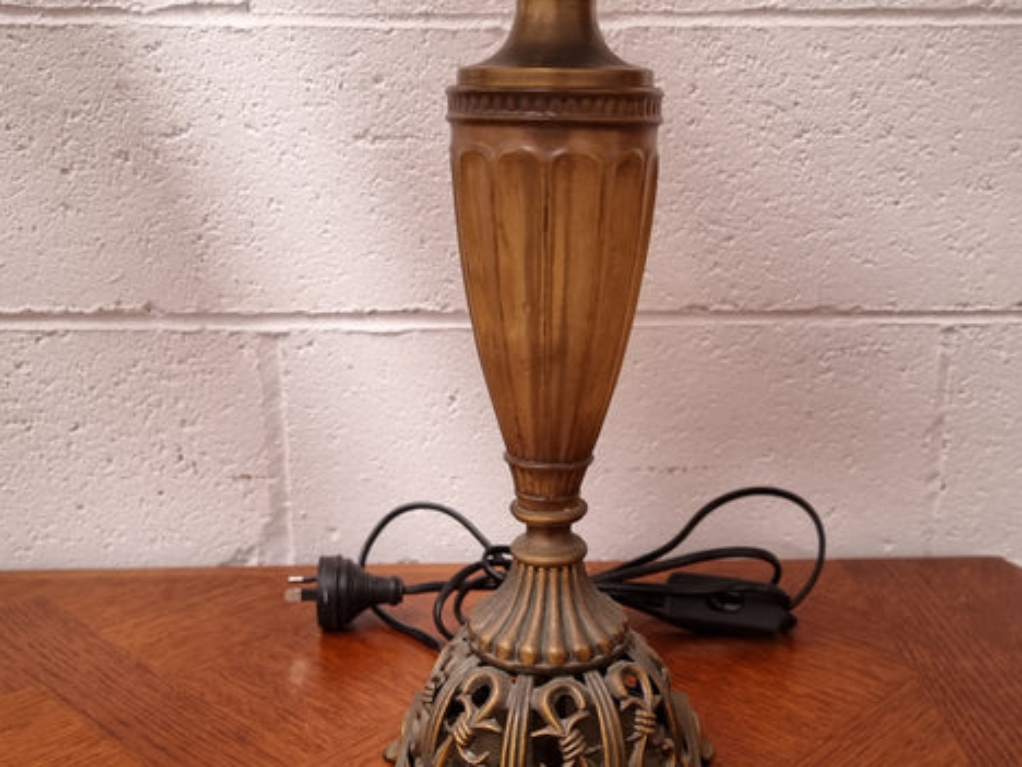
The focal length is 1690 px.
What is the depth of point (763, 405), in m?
1.04
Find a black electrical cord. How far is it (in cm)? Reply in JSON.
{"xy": [621, 580], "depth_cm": 96.9}
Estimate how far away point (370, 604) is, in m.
0.94
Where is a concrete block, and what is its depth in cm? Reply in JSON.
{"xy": [643, 449], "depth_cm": 104.3}
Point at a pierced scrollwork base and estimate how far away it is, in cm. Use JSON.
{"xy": [549, 748], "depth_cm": 71.6}
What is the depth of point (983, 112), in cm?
97.9
